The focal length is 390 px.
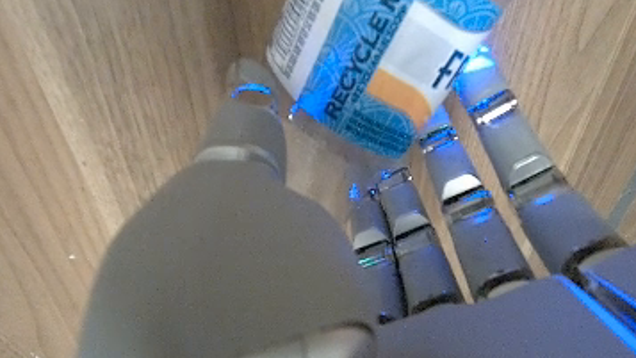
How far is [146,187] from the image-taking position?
0.665 feet

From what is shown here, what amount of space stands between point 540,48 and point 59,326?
0.314 meters

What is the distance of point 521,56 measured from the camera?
0.676 feet

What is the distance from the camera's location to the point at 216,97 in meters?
0.184

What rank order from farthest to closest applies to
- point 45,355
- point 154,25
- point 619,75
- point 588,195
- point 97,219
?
point 588,195, point 45,355, point 619,75, point 97,219, point 154,25

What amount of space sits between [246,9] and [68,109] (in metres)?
0.084

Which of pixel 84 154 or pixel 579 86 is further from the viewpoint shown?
pixel 579 86

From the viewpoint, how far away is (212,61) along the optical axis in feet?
0.574

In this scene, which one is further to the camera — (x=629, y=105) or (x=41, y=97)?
(x=629, y=105)

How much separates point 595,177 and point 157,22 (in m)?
0.293

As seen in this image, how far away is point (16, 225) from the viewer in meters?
0.199

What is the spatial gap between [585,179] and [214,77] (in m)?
0.259

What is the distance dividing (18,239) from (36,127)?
2.50 inches

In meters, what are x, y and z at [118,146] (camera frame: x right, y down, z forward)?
(-0.091, -0.013, 0.188)

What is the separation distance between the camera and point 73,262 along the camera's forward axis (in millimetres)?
220

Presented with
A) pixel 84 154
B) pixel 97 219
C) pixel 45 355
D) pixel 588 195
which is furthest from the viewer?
pixel 588 195

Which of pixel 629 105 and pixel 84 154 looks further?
pixel 629 105

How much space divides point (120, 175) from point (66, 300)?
93 millimetres

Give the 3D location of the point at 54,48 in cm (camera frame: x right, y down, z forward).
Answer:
(-10.0, -4.5, 16.0)

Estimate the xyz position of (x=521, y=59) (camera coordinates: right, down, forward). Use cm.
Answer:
(10.8, -5.7, 20.7)

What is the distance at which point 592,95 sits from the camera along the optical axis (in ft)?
0.761

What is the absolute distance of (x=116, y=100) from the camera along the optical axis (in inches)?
6.91

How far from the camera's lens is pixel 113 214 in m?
0.208
